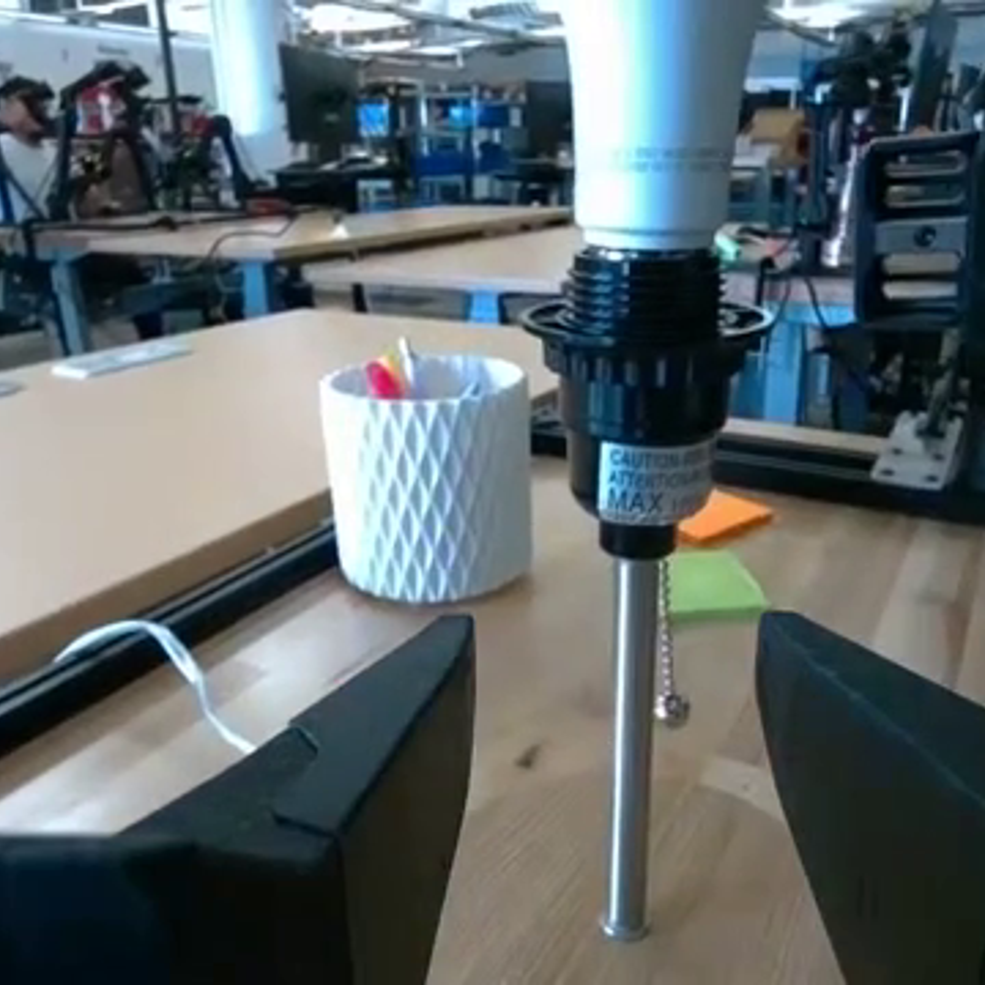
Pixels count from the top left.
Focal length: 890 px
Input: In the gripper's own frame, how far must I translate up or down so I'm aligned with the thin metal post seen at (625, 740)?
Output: 3.3 inches down
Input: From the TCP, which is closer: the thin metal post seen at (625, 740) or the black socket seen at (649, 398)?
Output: the black socket
